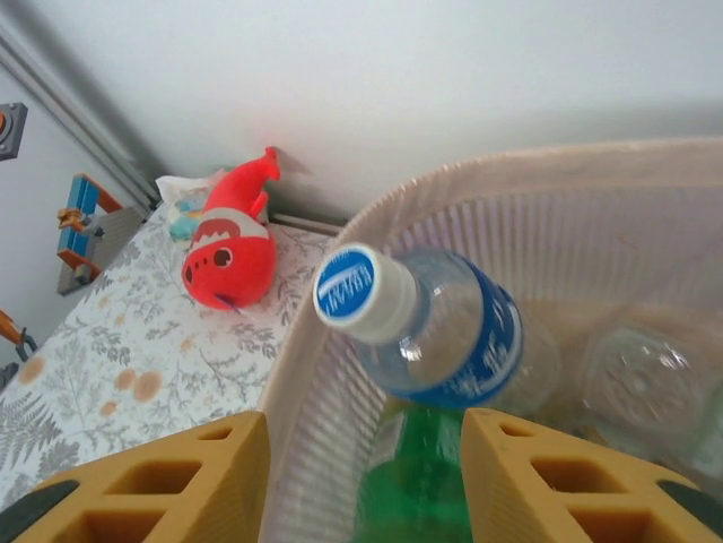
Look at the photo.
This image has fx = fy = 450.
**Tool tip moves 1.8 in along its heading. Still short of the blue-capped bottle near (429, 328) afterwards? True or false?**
True.

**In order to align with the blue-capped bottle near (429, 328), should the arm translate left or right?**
Right.

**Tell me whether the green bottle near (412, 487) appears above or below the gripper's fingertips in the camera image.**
Below.

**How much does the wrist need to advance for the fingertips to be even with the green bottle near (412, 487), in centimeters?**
5.7 cm.

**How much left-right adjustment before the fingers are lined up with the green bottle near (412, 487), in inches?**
0.8 in right.

